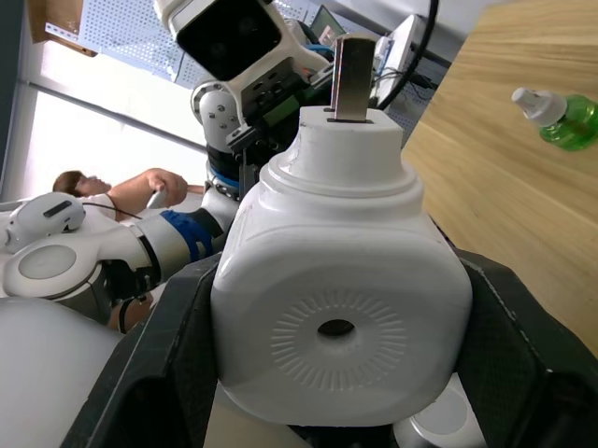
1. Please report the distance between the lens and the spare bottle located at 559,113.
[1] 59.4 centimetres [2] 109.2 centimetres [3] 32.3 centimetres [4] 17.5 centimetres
[3] 32.3 centimetres
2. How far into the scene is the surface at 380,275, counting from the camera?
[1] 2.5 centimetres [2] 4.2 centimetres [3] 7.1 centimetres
[3] 7.1 centimetres
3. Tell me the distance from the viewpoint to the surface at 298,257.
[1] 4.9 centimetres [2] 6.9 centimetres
[2] 6.9 centimetres
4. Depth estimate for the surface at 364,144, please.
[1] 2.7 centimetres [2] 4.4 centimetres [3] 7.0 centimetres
[3] 7.0 centimetres
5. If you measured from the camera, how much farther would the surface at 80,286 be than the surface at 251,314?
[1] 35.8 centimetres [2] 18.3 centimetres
[2] 18.3 centimetres
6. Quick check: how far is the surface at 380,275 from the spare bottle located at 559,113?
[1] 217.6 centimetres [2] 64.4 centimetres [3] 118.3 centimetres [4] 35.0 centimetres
[4] 35.0 centimetres
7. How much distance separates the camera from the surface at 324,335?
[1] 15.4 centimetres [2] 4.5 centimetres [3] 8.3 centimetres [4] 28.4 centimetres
[3] 8.3 centimetres
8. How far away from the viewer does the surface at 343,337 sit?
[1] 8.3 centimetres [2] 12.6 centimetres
[1] 8.3 centimetres
